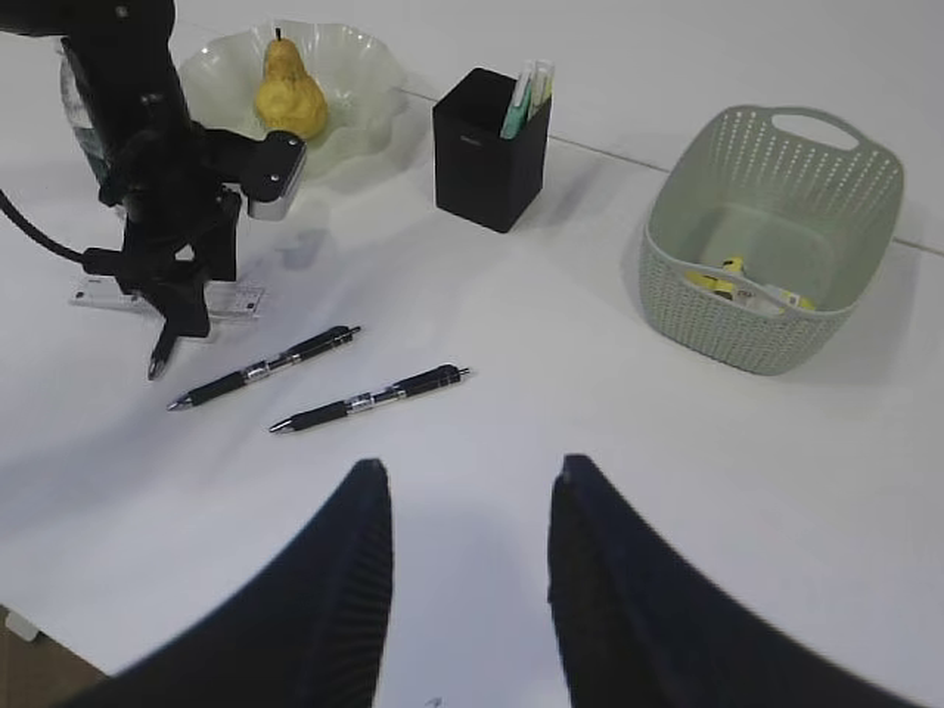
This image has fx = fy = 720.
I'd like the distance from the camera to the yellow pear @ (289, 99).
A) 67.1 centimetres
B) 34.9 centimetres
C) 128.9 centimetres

A

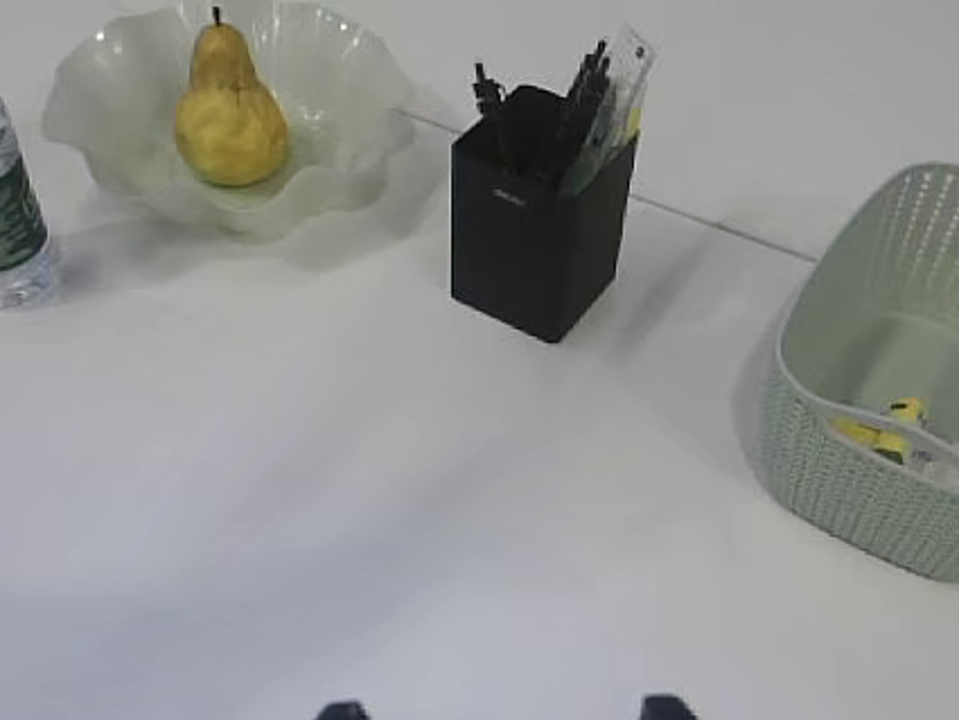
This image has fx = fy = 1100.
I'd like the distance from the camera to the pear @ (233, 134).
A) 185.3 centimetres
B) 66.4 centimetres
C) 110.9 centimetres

B

